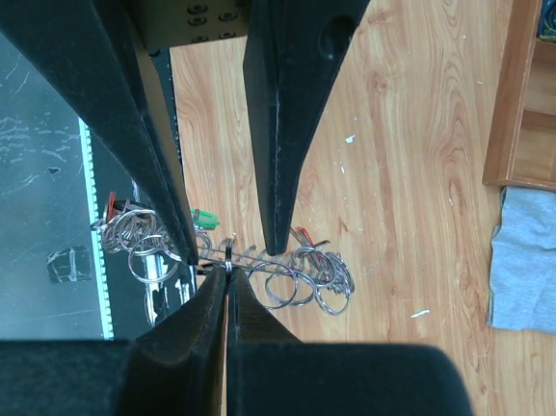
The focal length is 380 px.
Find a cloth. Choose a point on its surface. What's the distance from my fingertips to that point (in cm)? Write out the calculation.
Where the fingertips would meet: at (228, 278), depth ≈ 14.9 cm
Cloth: at (522, 274), depth ≈ 48.3 cm
Forward = object depth - fingertip depth = 48.3 - 14.9 = 33.4 cm
Right of the fingertips ≈ 36.9 cm
Down from the fingertips ≈ 4.1 cm
Total distance = √(forward² + right² + down²) = √(33.4² + 36.9² + 4.1²) = 49.9 cm
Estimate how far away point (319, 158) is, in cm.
50.1
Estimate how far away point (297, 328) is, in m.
0.503
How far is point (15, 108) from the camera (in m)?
0.496
